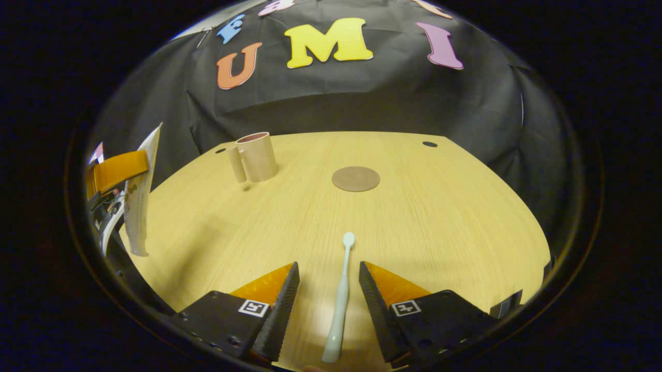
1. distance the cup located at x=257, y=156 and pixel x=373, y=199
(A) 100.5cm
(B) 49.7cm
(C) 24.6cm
(C)
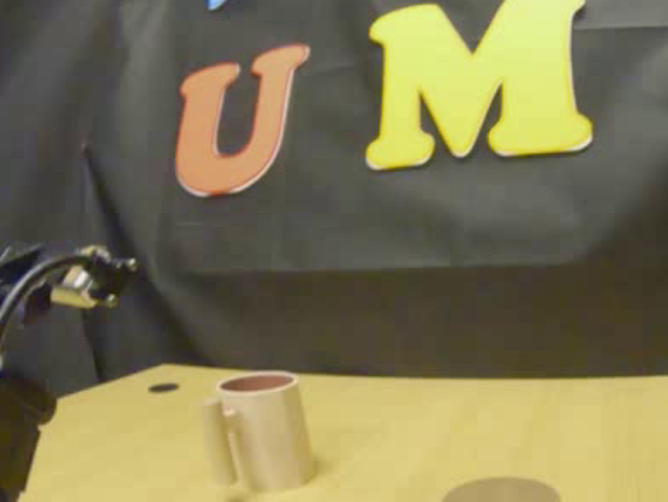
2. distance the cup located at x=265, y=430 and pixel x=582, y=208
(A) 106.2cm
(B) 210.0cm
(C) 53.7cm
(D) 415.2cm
(C)
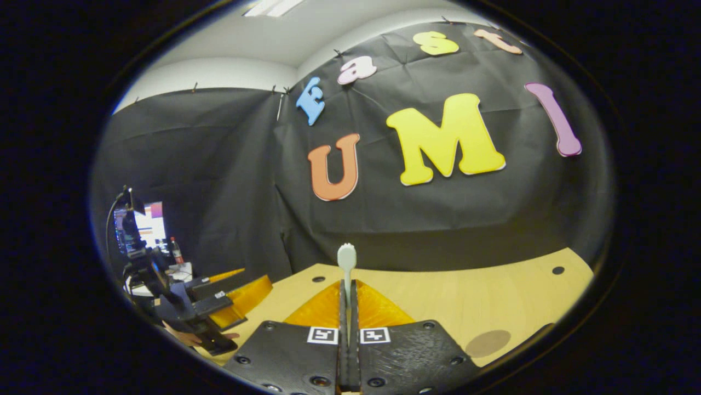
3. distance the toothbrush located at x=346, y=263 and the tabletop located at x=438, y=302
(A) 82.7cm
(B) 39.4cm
(B)
